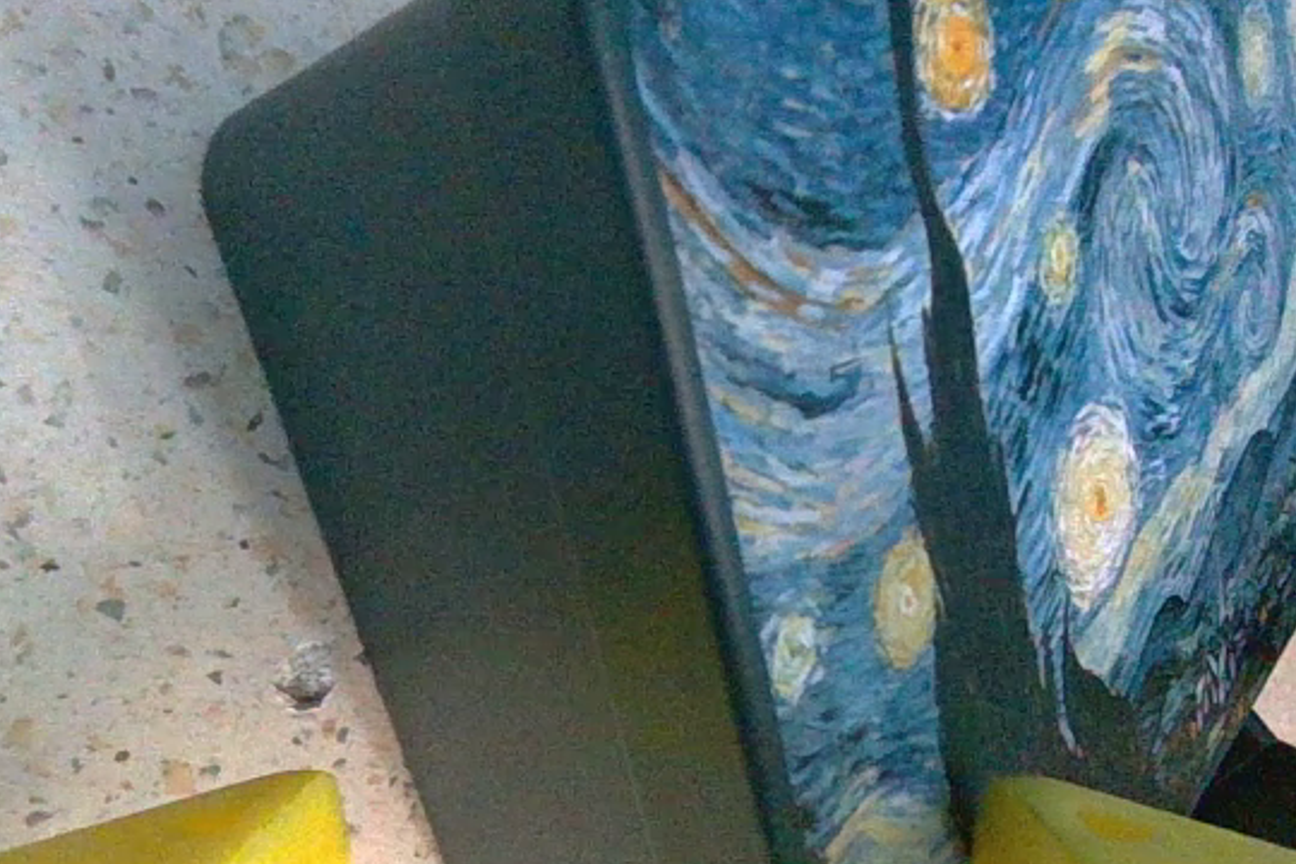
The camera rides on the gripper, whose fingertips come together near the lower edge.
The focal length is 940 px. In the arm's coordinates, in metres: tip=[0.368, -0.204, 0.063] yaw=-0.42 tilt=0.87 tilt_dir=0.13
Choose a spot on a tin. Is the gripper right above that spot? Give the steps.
Tin: at (838, 459)
Where the gripper would land: (655, 824)
Offset right in the image ≈ -0.003 m
Offset up in the image ≈ 0.037 m
Image right, in the arm's axes = (cos(yaw), sin(yaw)) = (cos(-0.42), sin(-0.42)) = (0.913, -0.408)
Image up, in the arm's axes = (-sin(yaw), cos(yaw)) = (0.408, 0.913)
Move = offset right × image right + offset up × image up = -0.003 × (0.913, -0.408) + 0.037 × (0.408, 0.913) = (0.012, 0.035) m
New position = tip + move = (0.368, -0.204) + (0.012, 0.035) = (0.380, -0.169) m
Distance to move = √(0.012² + 0.035²) = 0.037 m
Lined up (within 0.02 m)? 0.037 ≥ 0.02, so no
